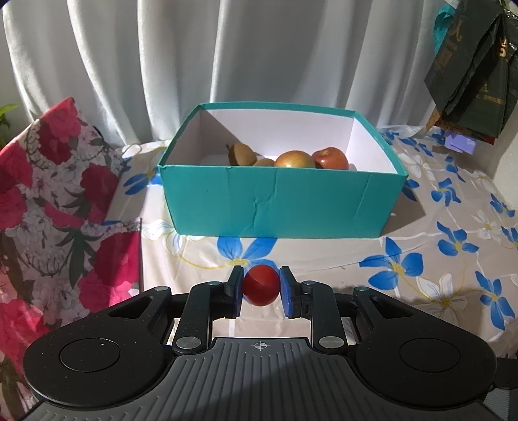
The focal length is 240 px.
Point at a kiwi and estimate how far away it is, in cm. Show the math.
Location: (241, 153)
Opposite edges: (228, 154), (256, 154)
Apparent size = 256 - 228 = 28 px
Real size: about 4.9 cm
Depth = focal length * real size / apparent size = 240 * 4.9 / 28 = 42.0 cm
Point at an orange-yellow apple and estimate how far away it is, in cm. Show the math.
Location: (295, 159)
Opposite edges: (276, 159), (312, 159)
Apparent size = 312 - 276 = 36 px
Real size: about 5.3 cm
Depth = focal length * real size / apparent size = 240 * 5.3 / 36 = 35.3 cm
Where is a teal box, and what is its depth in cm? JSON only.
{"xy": [278, 200], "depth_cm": 27.0}
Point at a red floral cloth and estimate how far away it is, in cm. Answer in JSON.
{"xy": [58, 200], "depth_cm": 26.1}
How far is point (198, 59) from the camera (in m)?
0.396
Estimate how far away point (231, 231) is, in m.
0.307
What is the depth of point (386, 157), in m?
0.300
